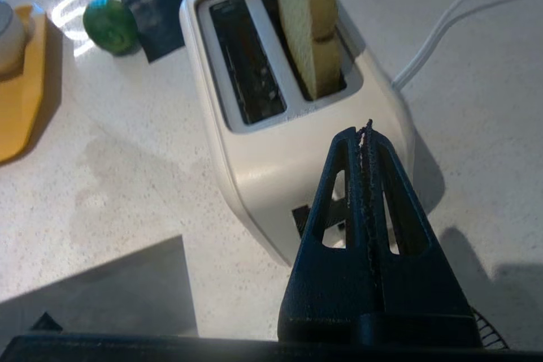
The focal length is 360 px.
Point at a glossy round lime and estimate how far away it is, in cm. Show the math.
Pixel: (110, 24)
Edge pixels: (94, 42), (127, 8)
Size in pixels = sqrt((127 - 94)^2 + (42 - 8)^2) = 47 px
Physical size: about 6.5 cm
Depth = focal length * physical size / size in pixels = 360 * 6.5 / 47 = 49.8 cm
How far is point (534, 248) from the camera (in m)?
0.335
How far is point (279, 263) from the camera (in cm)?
33.3
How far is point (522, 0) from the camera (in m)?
0.478
